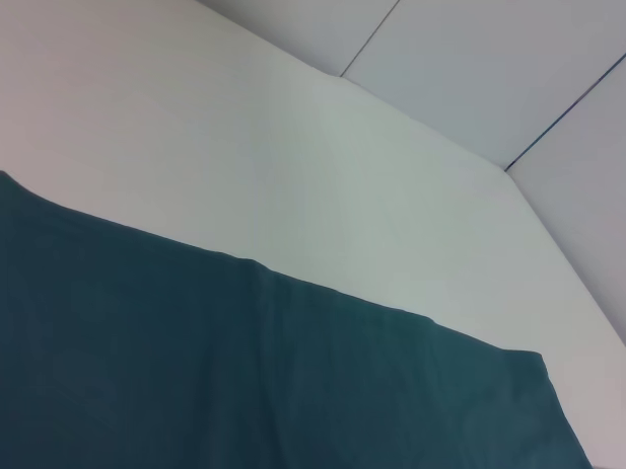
Let me check the distance from the shirt seen at (241,364) to the tiled floor seen at (495,61). (in cm)
about 71.9 centimeters

What's the spatial distance between pixel (590,447) and pixel (31,129)? (in cm)
about 54.7 centimeters

Now find how far pixel (337,267) is from pixel (161,382). (in cm)
about 22.6 centimeters

depth of pixel (457,457)
(in cm)
about 44.5 centimeters

The tiled floor seen at (495,61) further away than the shirt seen at (241,364)? (yes/no)
yes

